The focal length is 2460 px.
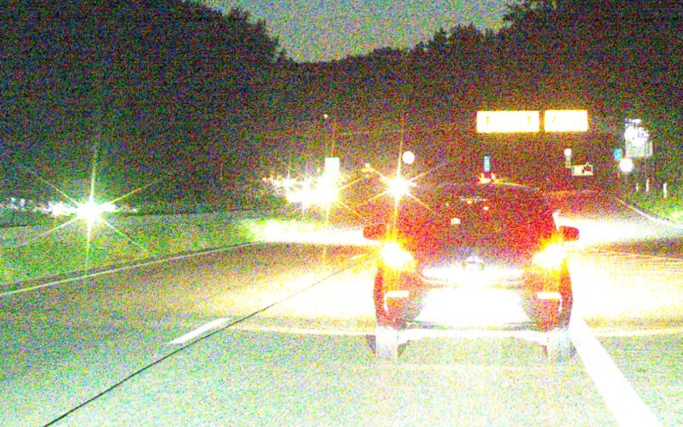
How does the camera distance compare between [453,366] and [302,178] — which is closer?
[453,366]

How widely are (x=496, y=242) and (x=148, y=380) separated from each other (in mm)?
2875

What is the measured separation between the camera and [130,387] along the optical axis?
1772 centimetres

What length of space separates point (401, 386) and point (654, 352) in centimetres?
451

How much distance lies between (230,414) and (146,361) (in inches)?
171

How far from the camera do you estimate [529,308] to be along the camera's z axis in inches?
741

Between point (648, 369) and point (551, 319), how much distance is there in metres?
1.39

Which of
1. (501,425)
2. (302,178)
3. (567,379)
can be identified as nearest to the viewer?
(501,425)

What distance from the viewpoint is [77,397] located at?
17035 mm

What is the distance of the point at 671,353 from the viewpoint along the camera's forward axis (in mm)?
21874

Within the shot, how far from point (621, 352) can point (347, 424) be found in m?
7.07

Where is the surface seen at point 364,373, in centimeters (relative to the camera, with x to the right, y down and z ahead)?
(18, 125, 1932)

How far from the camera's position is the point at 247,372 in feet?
63.6

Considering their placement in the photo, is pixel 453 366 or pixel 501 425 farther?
pixel 453 366

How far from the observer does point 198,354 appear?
21.1 meters

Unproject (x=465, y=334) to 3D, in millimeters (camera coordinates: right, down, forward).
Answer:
(944, 912, 18743)

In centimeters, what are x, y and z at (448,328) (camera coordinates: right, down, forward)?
(82, 87, 1875)

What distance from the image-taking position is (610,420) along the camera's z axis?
1561cm

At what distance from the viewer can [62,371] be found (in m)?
19.4

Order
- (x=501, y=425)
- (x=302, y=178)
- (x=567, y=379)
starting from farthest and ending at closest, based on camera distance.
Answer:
(x=302, y=178) > (x=567, y=379) > (x=501, y=425)

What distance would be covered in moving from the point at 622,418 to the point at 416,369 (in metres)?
3.64

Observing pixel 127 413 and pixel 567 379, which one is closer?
pixel 127 413

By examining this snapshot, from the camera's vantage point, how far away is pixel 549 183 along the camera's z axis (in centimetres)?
1875
